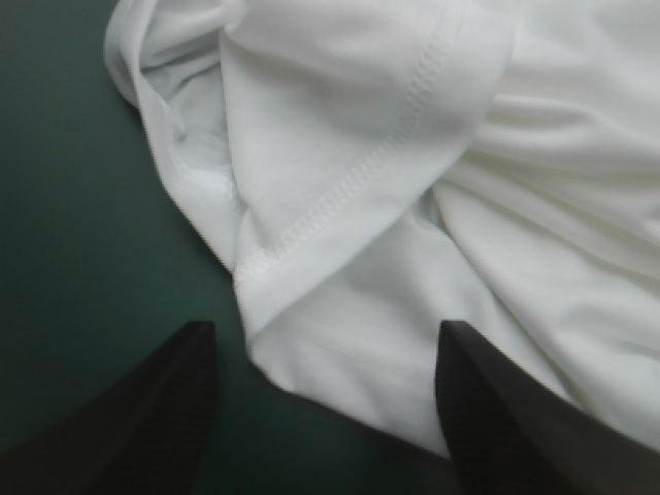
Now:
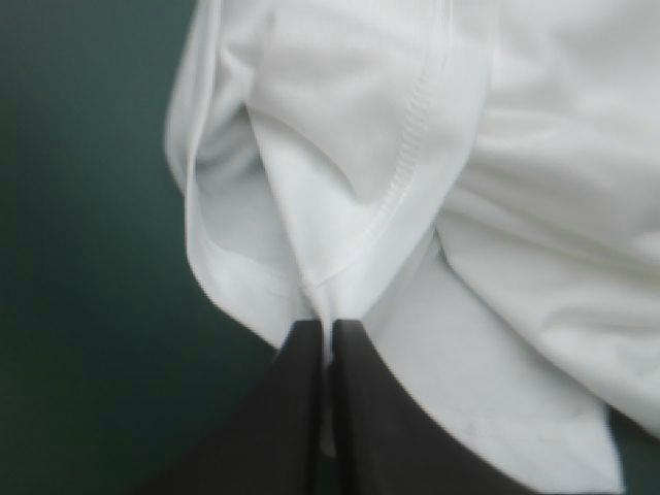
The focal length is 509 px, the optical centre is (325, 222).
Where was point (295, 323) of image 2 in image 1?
on the gripper
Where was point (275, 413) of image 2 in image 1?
on the gripper
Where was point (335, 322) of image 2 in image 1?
on the gripper
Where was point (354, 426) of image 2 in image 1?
on the gripper
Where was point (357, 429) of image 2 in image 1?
on the gripper
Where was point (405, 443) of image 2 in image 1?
on the gripper
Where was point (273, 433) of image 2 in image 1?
on the gripper
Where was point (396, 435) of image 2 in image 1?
on the gripper
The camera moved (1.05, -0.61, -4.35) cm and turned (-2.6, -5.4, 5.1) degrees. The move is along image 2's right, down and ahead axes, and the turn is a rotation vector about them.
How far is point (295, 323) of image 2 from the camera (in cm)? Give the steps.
In image 1: it moves with the camera, so can't triangulate
Depth by eye ≈ 11.3 cm
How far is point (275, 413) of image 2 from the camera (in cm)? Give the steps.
In image 1: it moves with the camera, so can't triangulate
Depth by eye ≈ 7.8 cm
